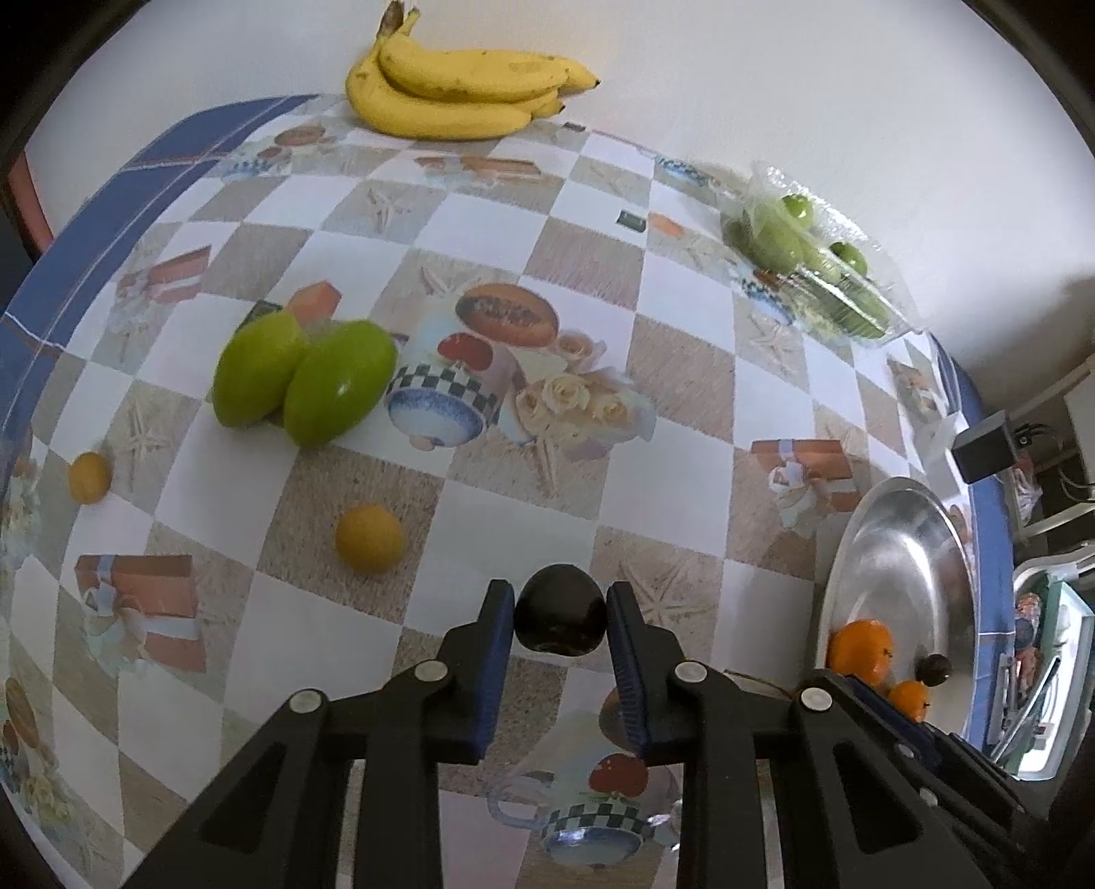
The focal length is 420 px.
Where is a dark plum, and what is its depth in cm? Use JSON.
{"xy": [560, 619], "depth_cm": 11.8}
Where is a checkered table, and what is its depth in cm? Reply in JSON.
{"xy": [478, 226], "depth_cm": 21.8}
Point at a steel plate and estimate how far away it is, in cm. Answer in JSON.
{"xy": [910, 547], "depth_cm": 22.6}
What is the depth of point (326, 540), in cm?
14.9
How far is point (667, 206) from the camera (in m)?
0.277
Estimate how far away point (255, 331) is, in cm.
13.2
